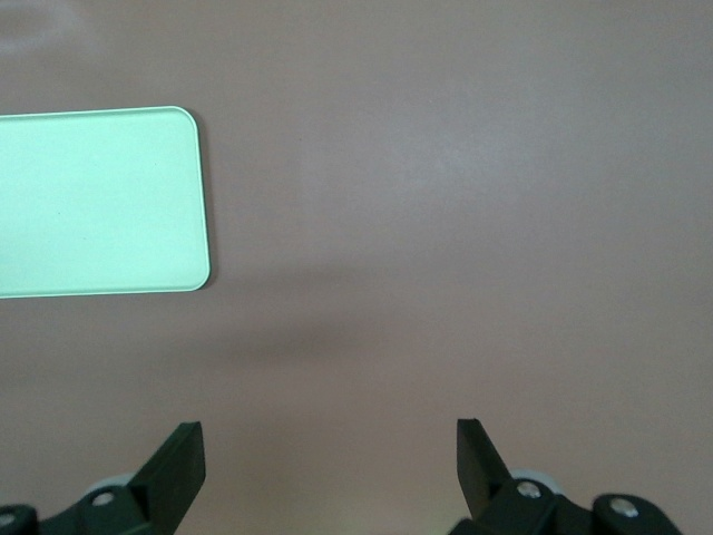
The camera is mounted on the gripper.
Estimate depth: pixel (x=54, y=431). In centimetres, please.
69.8 centimetres.
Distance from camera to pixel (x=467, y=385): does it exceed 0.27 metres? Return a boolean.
True
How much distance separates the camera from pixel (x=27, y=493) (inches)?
28.3 inches.
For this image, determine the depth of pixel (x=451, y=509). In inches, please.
27.0 inches.
